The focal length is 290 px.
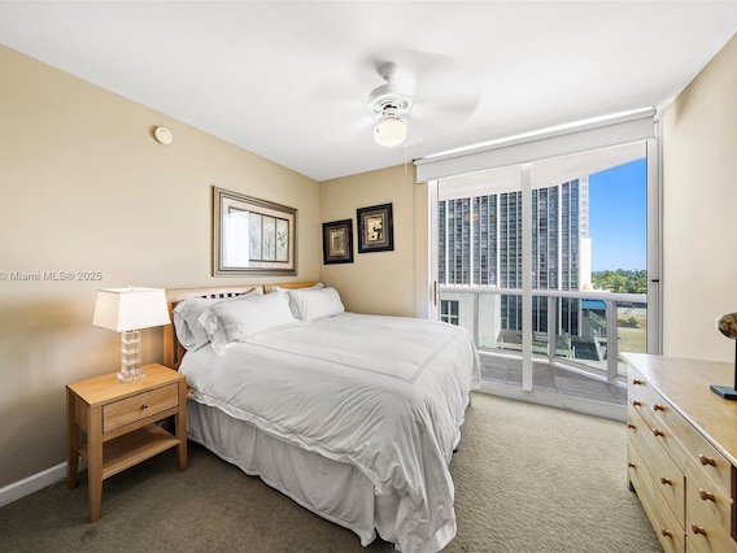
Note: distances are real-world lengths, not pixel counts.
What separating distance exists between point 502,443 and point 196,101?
11.2ft

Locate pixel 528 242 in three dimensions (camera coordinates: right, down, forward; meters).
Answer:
(1.55, -0.34, 3.00)

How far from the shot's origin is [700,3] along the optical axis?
1487 millimetres

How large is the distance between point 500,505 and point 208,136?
344cm

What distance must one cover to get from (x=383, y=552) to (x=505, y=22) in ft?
8.57

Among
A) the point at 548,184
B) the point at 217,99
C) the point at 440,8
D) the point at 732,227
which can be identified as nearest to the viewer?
the point at 440,8

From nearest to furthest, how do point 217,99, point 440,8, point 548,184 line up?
point 440,8 < point 217,99 < point 548,184

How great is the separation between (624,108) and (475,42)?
1.57 meters

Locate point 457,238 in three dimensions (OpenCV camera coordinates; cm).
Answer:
(113, -50, 393)

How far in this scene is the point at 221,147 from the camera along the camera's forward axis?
2673mm

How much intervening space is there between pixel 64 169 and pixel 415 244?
2.98m

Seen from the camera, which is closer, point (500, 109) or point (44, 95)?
point (44, 95)

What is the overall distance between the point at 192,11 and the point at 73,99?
113 centimetres

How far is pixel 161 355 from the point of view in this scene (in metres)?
2.21

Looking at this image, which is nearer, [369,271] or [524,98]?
[524,98]

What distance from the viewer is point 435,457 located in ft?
4.20

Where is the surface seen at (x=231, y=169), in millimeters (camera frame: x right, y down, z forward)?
(-1345, -1039, 2772)

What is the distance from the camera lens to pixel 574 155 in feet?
9.26

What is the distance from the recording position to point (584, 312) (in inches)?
130

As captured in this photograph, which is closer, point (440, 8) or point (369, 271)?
point (440, 8)

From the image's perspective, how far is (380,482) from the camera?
49.1 inches

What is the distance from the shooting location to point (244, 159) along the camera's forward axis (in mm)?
2914

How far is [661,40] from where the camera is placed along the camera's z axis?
67.4 inches
